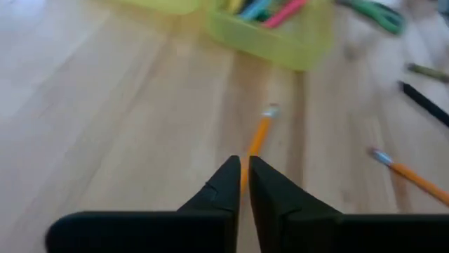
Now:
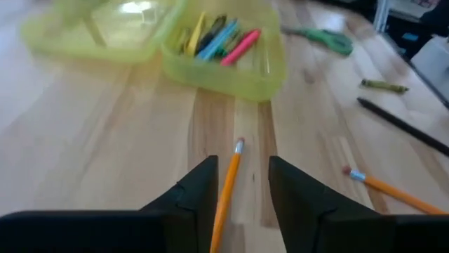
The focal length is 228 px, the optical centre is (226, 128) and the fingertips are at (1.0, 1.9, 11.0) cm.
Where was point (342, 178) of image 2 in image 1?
[367, 158]
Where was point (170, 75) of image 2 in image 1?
[211, 33]
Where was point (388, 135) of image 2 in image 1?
[423, 123]
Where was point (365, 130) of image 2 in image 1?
[399, 114]
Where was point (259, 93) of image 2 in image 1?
[297, 62]
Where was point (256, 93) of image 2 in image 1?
[294, 62]
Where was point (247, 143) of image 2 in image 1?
[278, 109]
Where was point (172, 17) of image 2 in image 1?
out of view
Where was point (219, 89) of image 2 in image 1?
[257, 53]
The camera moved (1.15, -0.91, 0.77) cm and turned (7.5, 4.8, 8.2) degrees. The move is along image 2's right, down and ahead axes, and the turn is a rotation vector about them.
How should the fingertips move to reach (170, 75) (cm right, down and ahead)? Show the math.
In image 1: (211, 33)
Lens distortion: small
With the camera's turn undone = (211, 33) rotated by (-7.5, -4.8, -8.2) degrees = (182, 70)
Shift in x = 182 - 170 = 12 px
Pixels from centre = 182 - 226 = -44 px
Depth = (focal length * move right - pixels from centre * move ahead) / shift = (228 * 1.15 - (-44) * 0.77) / 12 = (262.2 - (-33.88)) / 12 = 296.08 / 12 = 24.7 cm
Right of the camera = (x - centre x) * depth / focal length = (170 - 226) * 24.7 / 228 = -6.1 cm
Down from the camera = (y - centre y) * depth / focal length = (75 - 128) * 24.7 / 228 = -5.7 cm
Offset = (right, down, depth) - fingertips = (-6.1, -5.7, 24.7) - (1.0, 1.9, 11.0) = (-7.1, -7.6, 13.7) cm
Is that point where the fingertips would close? no
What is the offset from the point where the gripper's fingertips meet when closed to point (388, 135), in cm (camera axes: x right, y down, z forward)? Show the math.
In image 1: (423, 123)
Lens distortion: small
With the camera's turn undone = (423, 123) rotated by (-7.5, -4.8, -8.2) degrees = (391, 127)
Shift in y = 127 - 135 = -8 px, too small to triangulate
Depth by eye ≈ 28.7 cm
Right of the camera ≈ 20.7 cm
Down from the camera ≈ 1.0 cm
Offset = (right, down, depth) - fingertips = (20.7, 1.0, 28.7) - (1.0, 1.9, 11.0) = (19.7, -0.9, 17.7) cm
Is that point where the fingertips would close? no
